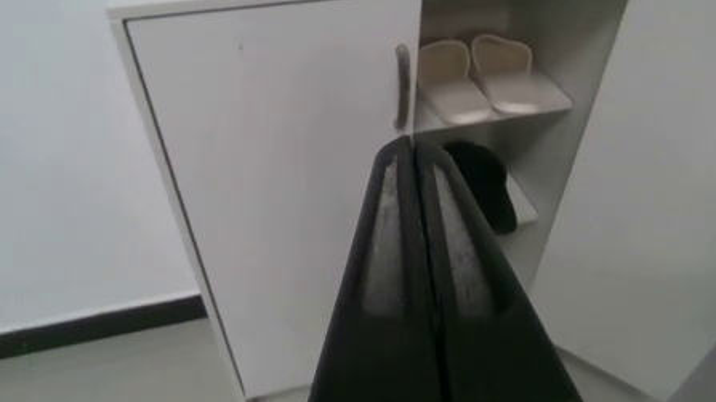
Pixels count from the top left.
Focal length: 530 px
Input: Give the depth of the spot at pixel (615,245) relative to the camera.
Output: about 65.5cm
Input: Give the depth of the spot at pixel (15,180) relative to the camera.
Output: about 73.7cm
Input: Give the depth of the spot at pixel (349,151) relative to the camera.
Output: about 51.0cm
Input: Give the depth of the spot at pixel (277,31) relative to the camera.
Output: about 40.7cm
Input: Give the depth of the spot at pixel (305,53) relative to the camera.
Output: about 42.7cm
